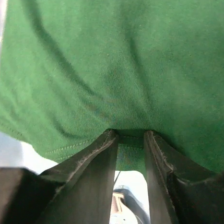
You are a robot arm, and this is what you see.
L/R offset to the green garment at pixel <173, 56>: right: 2.2 centimeters
